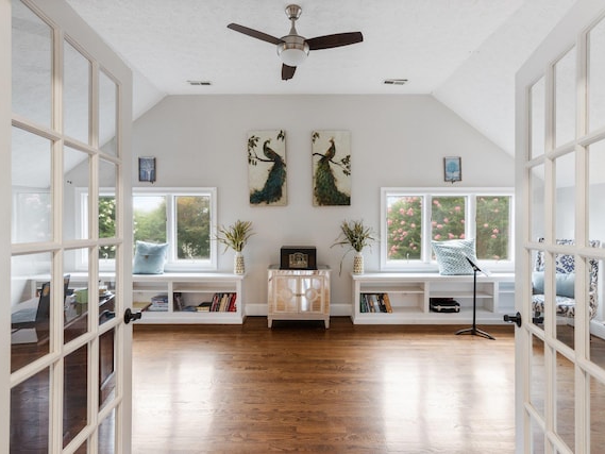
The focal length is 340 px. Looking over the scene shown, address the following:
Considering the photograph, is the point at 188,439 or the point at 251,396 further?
the point at 251,396

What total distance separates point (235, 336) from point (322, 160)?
92.0 inches

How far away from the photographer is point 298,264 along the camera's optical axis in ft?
13.1

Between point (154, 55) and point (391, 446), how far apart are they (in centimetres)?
366

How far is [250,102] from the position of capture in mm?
4305

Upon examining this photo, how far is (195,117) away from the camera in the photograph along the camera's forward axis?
14.2 ft

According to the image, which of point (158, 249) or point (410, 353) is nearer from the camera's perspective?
point (410, 353)

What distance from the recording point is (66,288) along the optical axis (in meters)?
0.96

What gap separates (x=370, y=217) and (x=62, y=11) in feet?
12.4

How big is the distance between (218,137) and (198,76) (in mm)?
806

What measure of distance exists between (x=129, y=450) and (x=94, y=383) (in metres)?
0.45

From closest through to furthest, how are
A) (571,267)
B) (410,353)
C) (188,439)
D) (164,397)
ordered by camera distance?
1. (571,267)
2. (188,439)
3. (164,397)
4. (410,353)

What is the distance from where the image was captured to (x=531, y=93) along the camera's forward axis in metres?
1.26

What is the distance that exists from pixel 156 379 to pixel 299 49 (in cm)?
267

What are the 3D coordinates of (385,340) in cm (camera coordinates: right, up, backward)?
(85, -117, -347)

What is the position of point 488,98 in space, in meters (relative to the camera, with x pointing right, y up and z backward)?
(2.00, 1.38, -3.64)

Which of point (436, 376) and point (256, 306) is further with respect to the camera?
point (256, 306)

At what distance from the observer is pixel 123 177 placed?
4.29ft

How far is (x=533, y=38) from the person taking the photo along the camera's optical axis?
268 cm

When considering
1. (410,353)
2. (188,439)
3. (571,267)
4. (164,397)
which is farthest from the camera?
(410,353)

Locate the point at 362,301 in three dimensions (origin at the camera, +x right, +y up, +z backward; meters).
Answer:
(0.72, -0.90, -4.11)

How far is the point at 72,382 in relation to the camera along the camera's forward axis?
1.00 m

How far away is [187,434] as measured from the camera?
76.3 inches
